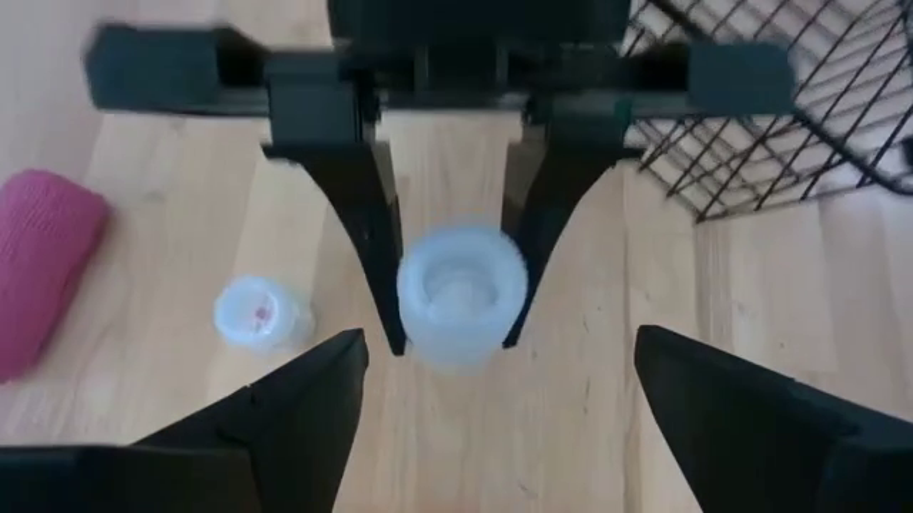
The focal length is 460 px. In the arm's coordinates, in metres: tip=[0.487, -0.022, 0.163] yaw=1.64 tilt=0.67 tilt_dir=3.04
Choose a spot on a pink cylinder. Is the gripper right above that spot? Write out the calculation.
Pink cylinder: pixel (42, 264)
Where the gripper would land: (442, 381)
Gap right in the picture ≈ -0.205 m
Gap up in the picture ≈ 0.055 m
Picture right, in the arm's axes = (cos(yaw), sin(yaw)) = (cos(1.64), sin(1.64)) = (-0.069, 0.998)
Picture up, in the arm's axes = (-sin(yaw), cos(yaw)) = (-0.998, -0.069)
Move = gap right × picture right + gap up × picture up = -0.205 × (-0.069, 0.998) + 0.055 × (-0.998, -0.069) = (-0.041, -0.208) m
Goal = tip + move = (0.487, -0.022) + (-0.041, -0.208) = (0.446, -0.230) m
Distance to move = √((-0.041)² + (-0.208)²) = 0.212 m
Lined up (within 0.02 m)? 0.212 ≥ 0.02, so no
